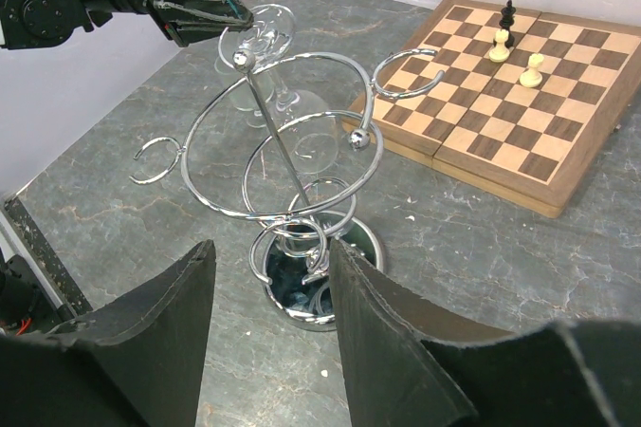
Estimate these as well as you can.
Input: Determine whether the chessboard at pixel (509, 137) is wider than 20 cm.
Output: yes
